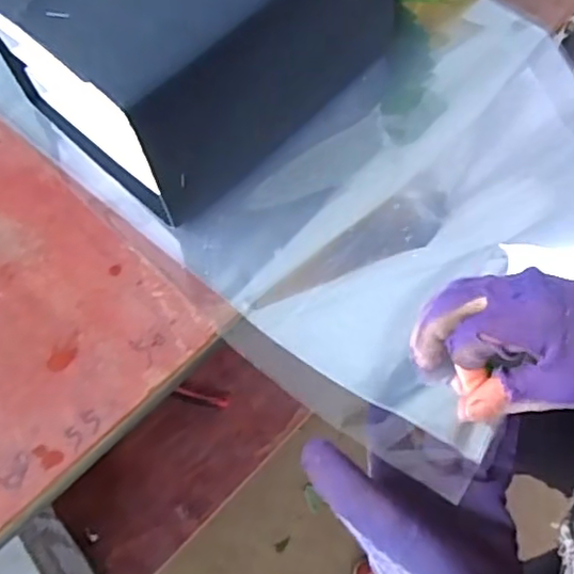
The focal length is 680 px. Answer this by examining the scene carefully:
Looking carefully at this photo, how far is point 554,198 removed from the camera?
1.621 feet

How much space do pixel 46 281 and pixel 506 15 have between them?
1.280ft

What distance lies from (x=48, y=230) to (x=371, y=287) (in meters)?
0.212

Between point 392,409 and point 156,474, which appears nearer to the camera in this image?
point 392,409

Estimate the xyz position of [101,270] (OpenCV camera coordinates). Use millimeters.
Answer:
(-115, -11, 440)

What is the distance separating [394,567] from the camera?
0.326m

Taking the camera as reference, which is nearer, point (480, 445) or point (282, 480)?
point (480, 445)

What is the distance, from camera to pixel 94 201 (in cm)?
45.9

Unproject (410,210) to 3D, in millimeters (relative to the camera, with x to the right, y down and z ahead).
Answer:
(85, -53, 464)

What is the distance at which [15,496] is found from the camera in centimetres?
39.1

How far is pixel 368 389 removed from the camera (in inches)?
15.86

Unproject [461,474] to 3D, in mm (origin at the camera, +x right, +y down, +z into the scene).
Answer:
(95, 101, 377)

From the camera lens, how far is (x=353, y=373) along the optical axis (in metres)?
0.410

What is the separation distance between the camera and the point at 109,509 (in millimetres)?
865

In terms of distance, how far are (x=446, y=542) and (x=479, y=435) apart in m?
0.074

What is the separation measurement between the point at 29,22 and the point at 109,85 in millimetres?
60

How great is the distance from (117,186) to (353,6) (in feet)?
0.640

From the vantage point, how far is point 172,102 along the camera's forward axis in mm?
354

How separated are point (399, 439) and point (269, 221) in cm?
16.3

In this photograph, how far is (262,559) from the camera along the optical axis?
1.122m

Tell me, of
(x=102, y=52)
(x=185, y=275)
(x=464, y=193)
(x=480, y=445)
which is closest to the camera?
(x=102, y=52)

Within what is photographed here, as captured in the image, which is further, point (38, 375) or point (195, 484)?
point (195, 484)

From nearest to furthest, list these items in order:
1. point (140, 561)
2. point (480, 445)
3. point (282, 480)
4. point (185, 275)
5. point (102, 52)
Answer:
point (102, 52) < point (480, 445) < point (185, 275) < point (140, 561) < point (282, 480)
